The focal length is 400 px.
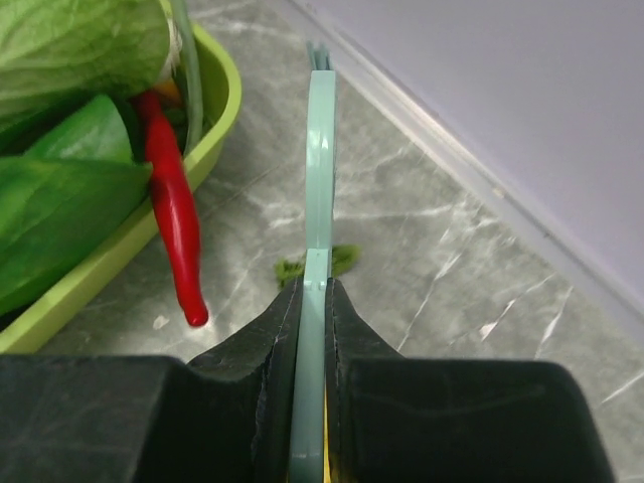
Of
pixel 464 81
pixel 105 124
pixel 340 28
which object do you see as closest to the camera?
pixel 105 124

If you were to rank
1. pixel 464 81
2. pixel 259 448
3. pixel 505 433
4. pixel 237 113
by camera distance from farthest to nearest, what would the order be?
pixel 464 81 > pixel 237 113 > pixel 259 448 > pixel 505 433

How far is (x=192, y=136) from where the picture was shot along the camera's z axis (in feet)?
0.898

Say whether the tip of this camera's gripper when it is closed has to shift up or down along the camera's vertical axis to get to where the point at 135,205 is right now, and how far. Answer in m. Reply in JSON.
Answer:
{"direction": "up", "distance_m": 0.036}

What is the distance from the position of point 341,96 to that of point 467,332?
24.4 centimetres

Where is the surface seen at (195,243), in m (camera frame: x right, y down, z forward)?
(-0.070, 0.002, 0.206)

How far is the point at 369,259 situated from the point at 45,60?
9.44 inches

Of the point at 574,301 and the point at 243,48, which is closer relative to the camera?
the point at 574,301

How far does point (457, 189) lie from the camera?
36.4 cm

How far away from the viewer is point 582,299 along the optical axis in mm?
344

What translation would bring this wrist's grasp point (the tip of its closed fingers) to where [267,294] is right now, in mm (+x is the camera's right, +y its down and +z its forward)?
(-42, 23, 152)

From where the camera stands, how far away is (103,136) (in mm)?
190

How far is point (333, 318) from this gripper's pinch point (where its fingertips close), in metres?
0.049

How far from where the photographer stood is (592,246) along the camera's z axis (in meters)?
0.346

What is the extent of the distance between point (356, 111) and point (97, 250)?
0.258 metres

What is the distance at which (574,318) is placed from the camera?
33.6 centimetres

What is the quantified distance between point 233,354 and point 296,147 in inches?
11.65

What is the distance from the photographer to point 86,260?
210mm

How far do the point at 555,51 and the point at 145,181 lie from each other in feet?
0.901

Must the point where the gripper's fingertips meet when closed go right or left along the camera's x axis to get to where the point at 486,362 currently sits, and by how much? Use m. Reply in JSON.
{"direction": "right", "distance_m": 0.018}

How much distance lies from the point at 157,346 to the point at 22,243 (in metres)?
0.126

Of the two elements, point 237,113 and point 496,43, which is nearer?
point 237,113

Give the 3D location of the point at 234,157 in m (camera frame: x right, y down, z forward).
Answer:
(-0.081, -0.070, 0.340)

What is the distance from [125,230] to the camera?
0.717 feet

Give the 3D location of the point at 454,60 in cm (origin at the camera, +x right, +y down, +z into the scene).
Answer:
(10.5, -15.0, 33.0)

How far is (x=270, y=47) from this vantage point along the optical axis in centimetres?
39.0

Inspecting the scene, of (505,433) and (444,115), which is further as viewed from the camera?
(444,115)
